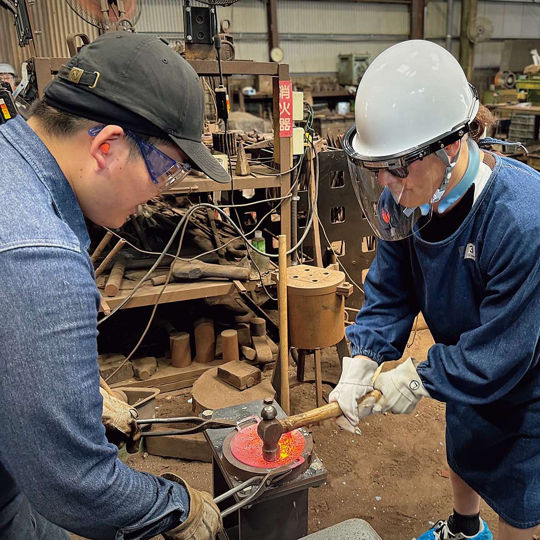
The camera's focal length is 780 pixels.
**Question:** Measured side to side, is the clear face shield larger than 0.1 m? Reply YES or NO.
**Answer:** YES

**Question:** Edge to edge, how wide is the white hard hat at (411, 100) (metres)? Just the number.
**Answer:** 0.2

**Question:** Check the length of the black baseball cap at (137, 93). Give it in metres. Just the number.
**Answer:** 0.3

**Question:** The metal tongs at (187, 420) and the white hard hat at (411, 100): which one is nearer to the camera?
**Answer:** white hard hat

